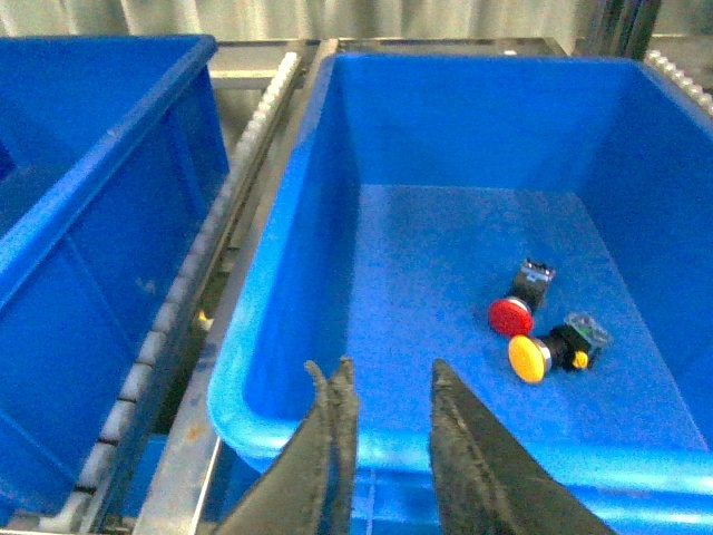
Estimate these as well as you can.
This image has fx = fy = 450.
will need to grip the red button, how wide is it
~3.7 cm

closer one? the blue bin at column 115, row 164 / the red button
the blue bin

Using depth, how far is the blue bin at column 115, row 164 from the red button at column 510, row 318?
~33.1 cm

